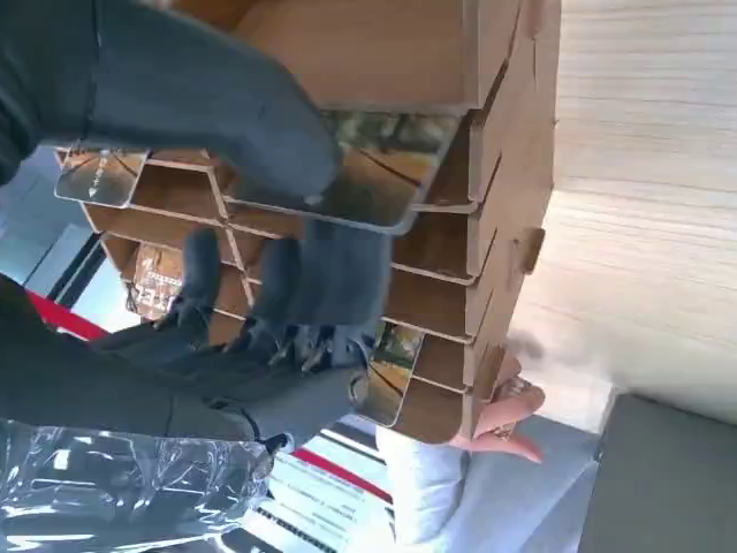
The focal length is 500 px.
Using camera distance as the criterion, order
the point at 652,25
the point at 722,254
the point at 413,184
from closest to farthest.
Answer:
the point at 413,184, the point at 652,25, the point at 722,254

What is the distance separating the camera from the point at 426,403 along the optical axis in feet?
0.690

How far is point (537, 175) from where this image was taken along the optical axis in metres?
0.212

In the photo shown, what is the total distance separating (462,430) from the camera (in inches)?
8.04

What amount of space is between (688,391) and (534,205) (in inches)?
10.80

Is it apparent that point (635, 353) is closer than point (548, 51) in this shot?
No

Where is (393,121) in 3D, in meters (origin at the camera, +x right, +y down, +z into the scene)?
(0.006, -0.041, 0.132)

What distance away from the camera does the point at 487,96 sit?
0.126 m

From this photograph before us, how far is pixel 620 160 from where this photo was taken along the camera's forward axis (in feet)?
0.743

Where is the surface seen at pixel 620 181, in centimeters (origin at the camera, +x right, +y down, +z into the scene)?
(11.5, -4.4, 23.7)

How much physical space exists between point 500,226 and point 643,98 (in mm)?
84

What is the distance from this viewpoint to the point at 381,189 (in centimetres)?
12.4

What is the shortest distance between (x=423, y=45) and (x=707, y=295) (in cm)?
23.6

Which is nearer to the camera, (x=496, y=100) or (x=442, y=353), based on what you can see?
(x=496, y=100)

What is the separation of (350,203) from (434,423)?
11.7 cm

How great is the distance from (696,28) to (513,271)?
0.099m

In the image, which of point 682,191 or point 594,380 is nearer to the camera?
point 682,191

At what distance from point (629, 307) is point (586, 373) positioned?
0.464 ft

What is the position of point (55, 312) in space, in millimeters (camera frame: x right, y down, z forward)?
(-830, 96, 1255)

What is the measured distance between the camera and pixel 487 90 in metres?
0.125

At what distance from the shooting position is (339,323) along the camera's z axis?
0.444 ft

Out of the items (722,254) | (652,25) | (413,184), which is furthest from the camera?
(722,254)

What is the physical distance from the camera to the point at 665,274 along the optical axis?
0.932 ft
